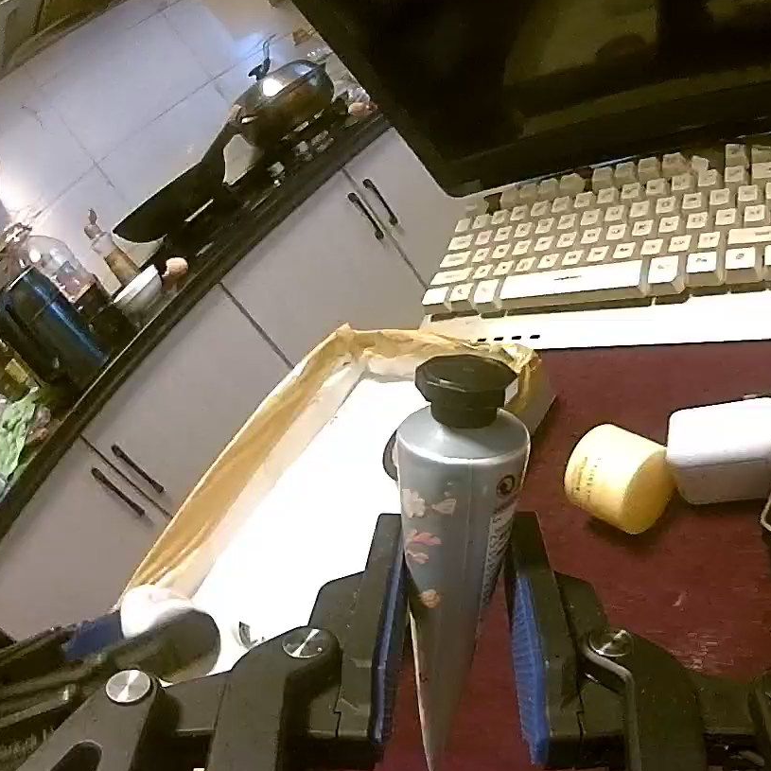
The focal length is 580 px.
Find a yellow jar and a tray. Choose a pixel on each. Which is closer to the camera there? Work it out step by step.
Yellow jar: pixel (619, 476), depth ≈ 20.9 cm
Tray: pixel (292, 408), depth ≈ 39.1 cm
Compare the depths: 20.9 < 39.1
Closer to the camera: yellow jar
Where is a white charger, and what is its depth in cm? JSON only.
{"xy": [727, 450], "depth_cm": 19.1}
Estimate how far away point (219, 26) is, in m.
1.333
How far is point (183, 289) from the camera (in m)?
0.914
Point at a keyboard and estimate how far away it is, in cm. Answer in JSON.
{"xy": [709, 228], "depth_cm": 29.9}
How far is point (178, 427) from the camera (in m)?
0.914
